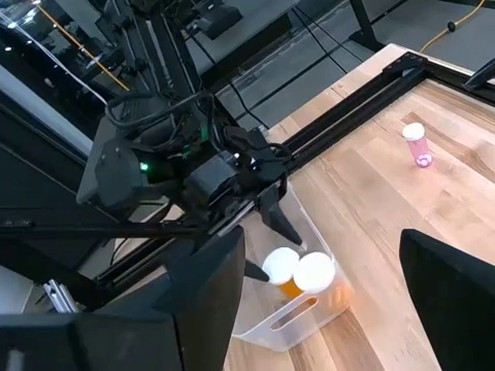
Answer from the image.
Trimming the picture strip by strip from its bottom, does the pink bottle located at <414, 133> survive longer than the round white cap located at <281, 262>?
yes
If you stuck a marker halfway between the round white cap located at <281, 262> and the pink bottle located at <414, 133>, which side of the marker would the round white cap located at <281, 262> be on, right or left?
left
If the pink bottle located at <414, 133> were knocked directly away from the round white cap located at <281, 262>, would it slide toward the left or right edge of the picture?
right
